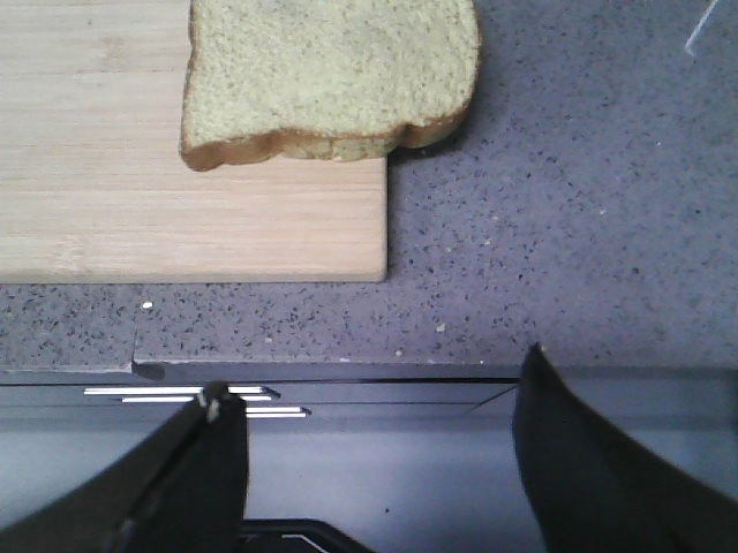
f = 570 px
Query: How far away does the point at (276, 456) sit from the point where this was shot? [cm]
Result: The camera is 114.9 cm from the point at (276, 456).
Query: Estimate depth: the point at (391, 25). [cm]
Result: Estimated at 27.4 cm.
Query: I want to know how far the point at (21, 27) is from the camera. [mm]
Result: I'd say 302 mm.
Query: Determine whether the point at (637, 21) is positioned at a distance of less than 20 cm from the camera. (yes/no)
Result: no
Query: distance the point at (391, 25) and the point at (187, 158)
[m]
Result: Around 0.116 m, point to point.
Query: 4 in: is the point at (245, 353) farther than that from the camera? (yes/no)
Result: yes
